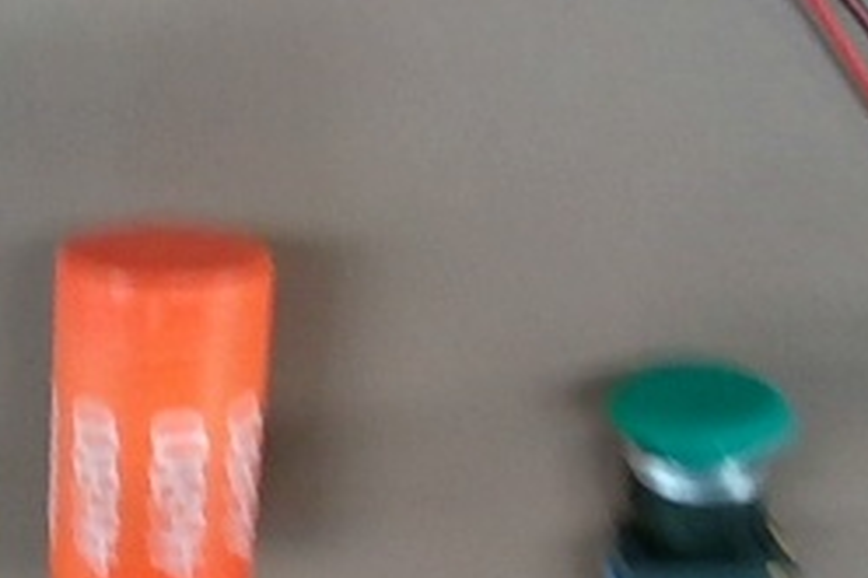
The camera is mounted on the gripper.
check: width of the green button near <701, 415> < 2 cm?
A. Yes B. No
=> B
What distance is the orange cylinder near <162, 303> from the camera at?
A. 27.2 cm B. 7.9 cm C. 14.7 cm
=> A
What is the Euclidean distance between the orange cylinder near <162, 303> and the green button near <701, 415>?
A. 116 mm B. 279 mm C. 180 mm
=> A
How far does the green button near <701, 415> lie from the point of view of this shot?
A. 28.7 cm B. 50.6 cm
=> A
